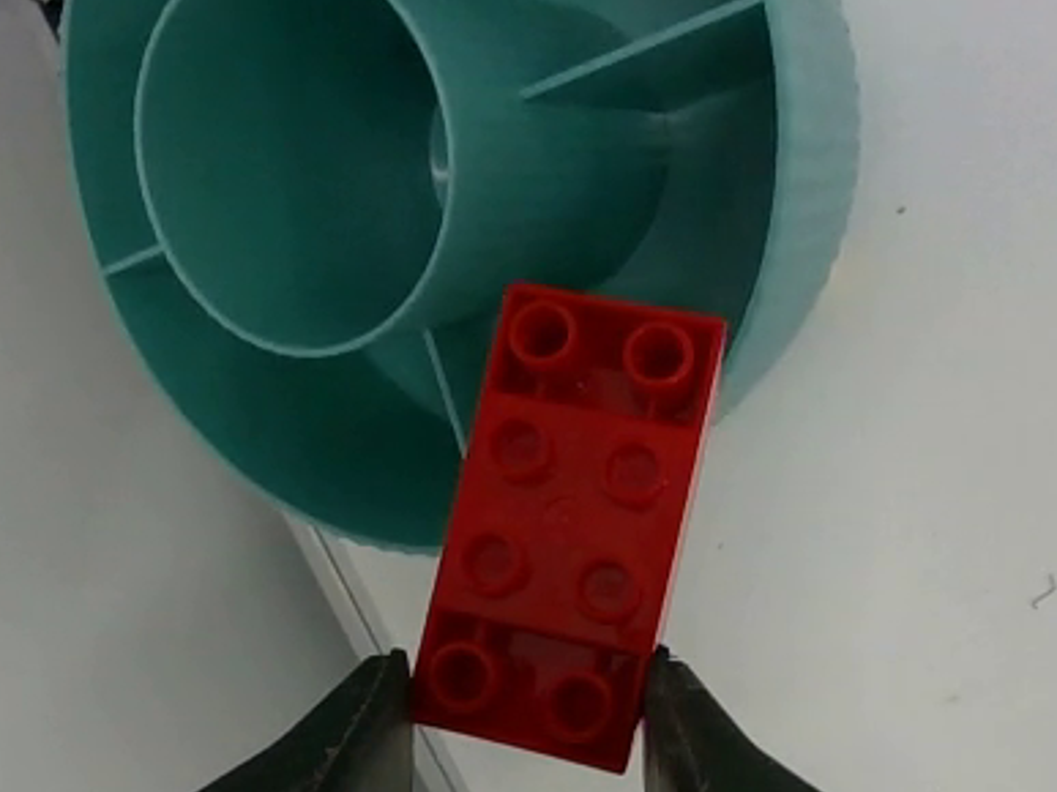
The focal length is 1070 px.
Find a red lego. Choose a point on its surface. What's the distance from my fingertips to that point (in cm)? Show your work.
Where the fingertips would meet: pixel (530, 680), depth ≈ 14.9 cm
Red lego: pixel (574, 525), depth ≈ 14.8 cm
Forward = object depth - fingertip depth = 14.8 - 14.9 = -0.1 cm
Right of the fingertips ≈ 0.6 cm
Down from the fingertips ≈ -2.1 cm
Straight-line distance = √(forward² + right² + down²) = √((-0.1)² + 0.6² + (-2.1)²) = 2.2 cm
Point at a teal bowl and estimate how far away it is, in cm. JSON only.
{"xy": [801, 137], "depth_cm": 16.3}
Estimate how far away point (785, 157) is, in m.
0.157
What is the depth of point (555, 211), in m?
0.191
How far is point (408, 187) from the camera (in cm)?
24.8
